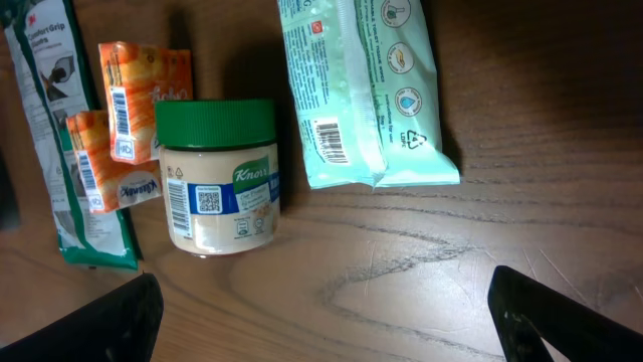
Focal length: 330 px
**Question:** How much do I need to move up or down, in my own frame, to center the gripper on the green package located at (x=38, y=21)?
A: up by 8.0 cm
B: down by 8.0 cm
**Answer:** A: up by 8.0 cm

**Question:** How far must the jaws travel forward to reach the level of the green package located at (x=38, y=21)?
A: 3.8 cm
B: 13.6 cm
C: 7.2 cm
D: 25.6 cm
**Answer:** D: 25.6 cm

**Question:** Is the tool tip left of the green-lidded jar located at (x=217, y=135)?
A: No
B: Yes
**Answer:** A: No

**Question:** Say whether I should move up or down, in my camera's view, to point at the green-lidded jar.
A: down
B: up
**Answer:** B: up

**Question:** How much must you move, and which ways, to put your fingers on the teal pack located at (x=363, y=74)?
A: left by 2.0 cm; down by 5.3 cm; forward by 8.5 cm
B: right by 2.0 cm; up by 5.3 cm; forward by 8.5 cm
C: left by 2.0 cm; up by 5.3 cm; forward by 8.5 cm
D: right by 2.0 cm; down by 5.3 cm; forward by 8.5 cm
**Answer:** B: right by 2.0 cm; up by 5.3 cm; forward by 8.5 cm

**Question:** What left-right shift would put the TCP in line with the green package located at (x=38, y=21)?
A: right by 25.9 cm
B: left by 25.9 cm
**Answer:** B: left by 25.9 cm

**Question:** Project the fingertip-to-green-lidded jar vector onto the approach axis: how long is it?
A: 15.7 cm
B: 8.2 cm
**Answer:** B: 8.2 cm

